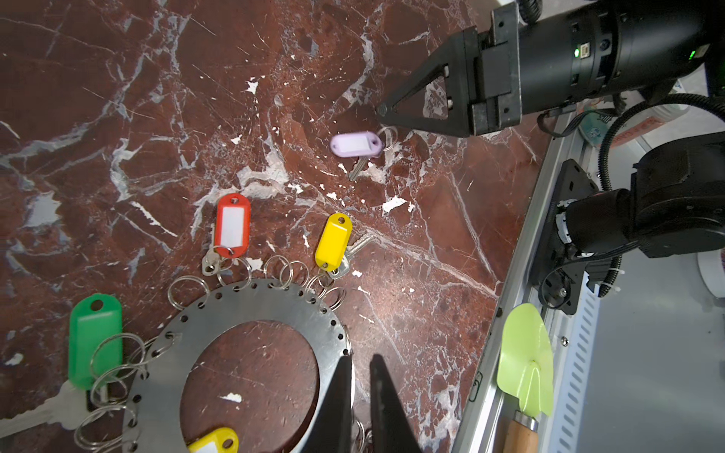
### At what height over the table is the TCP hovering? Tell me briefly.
The fingertips are 11cm off the table.

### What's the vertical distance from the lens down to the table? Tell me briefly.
The camera is 21cm above the table.

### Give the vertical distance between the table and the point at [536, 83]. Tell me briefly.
The point at [536, 83] is 12cm above the table.

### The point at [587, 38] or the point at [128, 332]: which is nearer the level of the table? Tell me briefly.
The one that's lower is the point at [128, 332].

